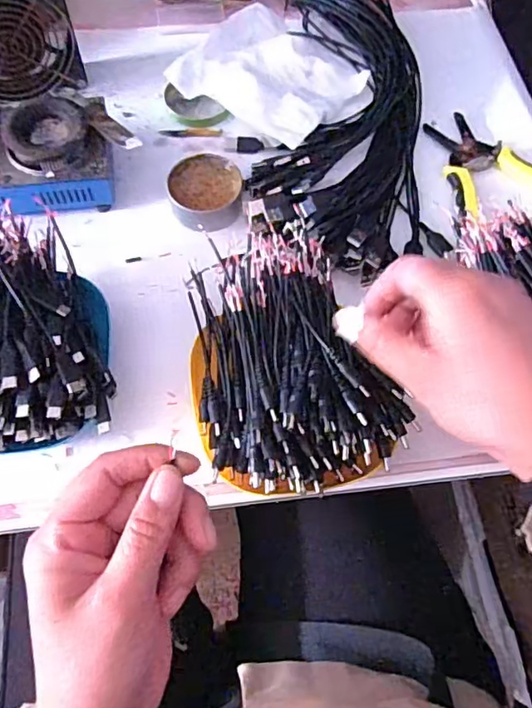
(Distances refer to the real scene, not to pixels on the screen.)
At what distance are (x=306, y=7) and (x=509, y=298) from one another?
0.487 meters

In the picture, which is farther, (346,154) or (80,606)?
(346,154)

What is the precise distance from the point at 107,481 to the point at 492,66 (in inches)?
22.42

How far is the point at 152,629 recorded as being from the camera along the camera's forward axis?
24.7cm

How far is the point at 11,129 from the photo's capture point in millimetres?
452

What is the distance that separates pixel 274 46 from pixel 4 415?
1.417 feet

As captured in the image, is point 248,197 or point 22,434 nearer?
point 22,434

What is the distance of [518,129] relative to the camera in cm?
54.2

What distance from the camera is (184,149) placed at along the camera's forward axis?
527mm

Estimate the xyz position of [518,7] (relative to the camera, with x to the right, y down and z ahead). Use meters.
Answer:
(0.392, -0.539, 0.863)

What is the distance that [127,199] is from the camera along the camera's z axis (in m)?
0.503

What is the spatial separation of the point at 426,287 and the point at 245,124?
12.76 inches

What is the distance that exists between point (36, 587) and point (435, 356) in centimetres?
20.8

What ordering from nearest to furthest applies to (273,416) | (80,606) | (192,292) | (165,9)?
(80,606) < (273,416) < (192,292) < (165,9)

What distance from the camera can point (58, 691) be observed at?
23.4 centimetres

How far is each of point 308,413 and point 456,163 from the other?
0.310m

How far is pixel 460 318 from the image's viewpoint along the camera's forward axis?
26.1cm

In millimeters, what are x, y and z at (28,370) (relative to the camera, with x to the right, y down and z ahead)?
(-149, 10, 351)

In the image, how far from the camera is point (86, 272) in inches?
17.87

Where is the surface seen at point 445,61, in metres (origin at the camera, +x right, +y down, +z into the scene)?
(0.187, -0.306, 0.580)

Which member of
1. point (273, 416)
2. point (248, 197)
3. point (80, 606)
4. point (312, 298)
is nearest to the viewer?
point (80, 606)

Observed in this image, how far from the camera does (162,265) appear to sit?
1.547ft

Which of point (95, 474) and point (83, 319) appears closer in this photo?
point (95, 474)
